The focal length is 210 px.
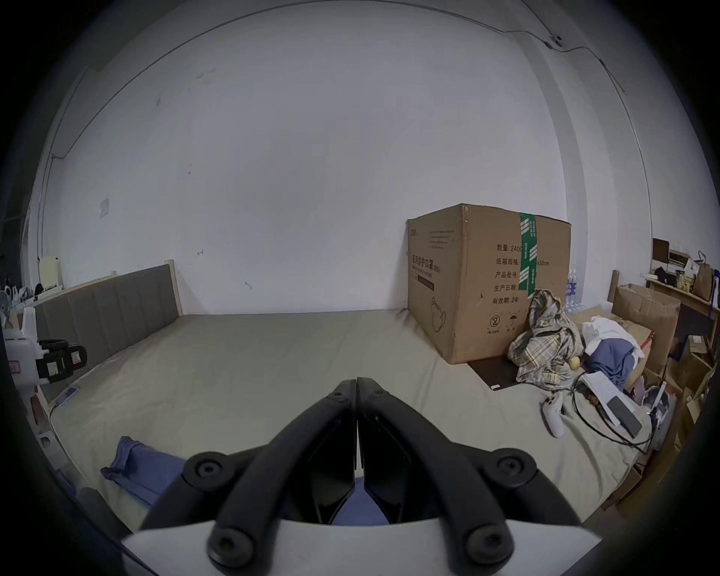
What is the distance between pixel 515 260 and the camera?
457mm

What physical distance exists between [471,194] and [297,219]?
0.783 metres

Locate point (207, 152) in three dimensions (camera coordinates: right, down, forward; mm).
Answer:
(-754, -675, 738)

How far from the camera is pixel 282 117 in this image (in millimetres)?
716

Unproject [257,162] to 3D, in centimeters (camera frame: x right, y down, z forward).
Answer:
(-45.6, -56.2, 77.7)

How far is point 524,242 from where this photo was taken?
443mm

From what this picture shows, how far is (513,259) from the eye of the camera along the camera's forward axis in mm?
456

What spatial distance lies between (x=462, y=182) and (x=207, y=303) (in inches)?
54.74

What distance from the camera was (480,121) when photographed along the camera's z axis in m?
0.718

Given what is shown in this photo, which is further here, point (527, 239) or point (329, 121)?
point (329, 121)

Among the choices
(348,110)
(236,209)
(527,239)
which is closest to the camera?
(527,239)

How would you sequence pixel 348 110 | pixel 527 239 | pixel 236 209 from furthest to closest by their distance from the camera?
1. pixel 236 209
2. pixel 348 110
3. pixel 527 239

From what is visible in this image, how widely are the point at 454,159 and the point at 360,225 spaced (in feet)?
1.747

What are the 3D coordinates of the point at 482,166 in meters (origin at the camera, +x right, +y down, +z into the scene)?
(0.577, -0.576, 0.789)

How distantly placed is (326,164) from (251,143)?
387 mm

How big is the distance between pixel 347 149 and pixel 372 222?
1.110 feet

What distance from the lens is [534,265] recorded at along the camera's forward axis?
0.454 metres

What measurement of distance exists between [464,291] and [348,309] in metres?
0.580

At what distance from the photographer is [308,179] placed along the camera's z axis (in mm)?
811

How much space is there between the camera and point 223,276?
914 mm

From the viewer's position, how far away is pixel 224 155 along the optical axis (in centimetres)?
75.0

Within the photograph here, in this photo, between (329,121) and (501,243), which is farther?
(329,121)

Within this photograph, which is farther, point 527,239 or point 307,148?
point 307,148
